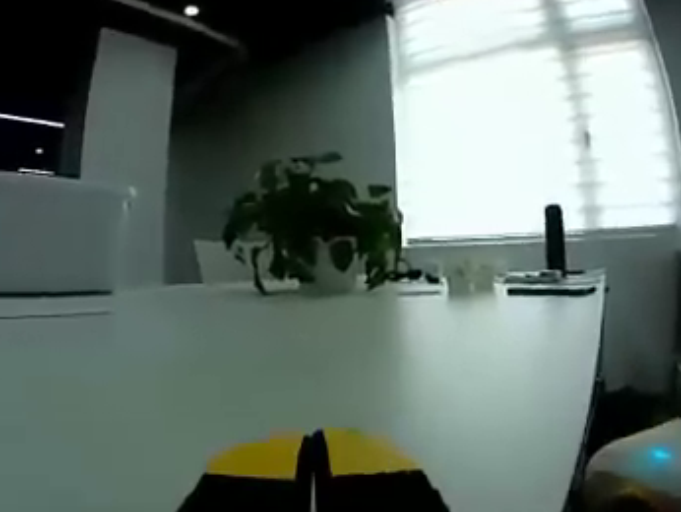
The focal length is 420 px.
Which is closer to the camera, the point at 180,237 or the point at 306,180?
the point at 306,180

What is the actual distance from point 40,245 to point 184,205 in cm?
338.2

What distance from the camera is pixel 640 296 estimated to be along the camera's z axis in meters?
1.69

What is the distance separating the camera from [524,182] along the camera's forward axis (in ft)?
7.04

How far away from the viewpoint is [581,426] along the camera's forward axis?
15.2cm

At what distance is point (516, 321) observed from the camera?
44.7cm

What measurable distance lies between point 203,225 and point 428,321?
3.46 metres

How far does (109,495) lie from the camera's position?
0.345ft

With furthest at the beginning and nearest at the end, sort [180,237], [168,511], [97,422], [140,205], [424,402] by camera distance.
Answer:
[180,237] → [140,205] → [424,402] → [97,422] → [168,511]

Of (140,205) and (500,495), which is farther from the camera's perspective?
(140,205)

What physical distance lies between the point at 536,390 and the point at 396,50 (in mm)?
2850

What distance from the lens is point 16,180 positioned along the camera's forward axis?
1.976 ft

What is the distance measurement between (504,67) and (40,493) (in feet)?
8.70

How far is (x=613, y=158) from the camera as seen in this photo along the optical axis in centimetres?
183.1

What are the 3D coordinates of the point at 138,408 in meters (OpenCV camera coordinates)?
(-0.106, 0.083, 0.192)

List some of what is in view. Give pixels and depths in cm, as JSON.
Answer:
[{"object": "desk", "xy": [67, 398], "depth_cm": 18.9}, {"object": "potted plant", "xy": [311, 225], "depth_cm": 91.5}]

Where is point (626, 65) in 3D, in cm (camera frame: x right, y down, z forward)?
(163.1, -101.9, 173.5)

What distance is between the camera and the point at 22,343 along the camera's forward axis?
0.976ft
